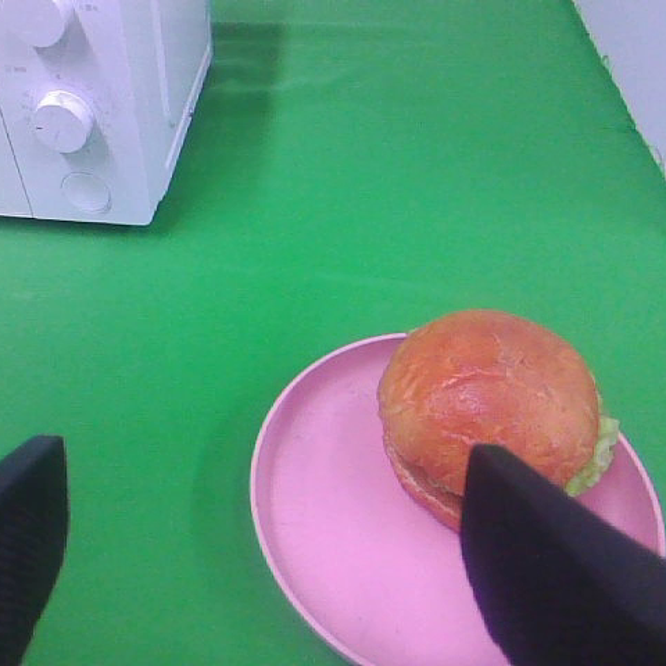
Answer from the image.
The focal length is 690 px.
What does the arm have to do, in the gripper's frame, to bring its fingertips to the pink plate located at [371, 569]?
Right by 2.2 inches / down by 7.3 inches / forward by 7.4 inches

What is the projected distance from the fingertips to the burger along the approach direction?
7.4 inches

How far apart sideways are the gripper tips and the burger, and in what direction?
Right by 4.0 inches

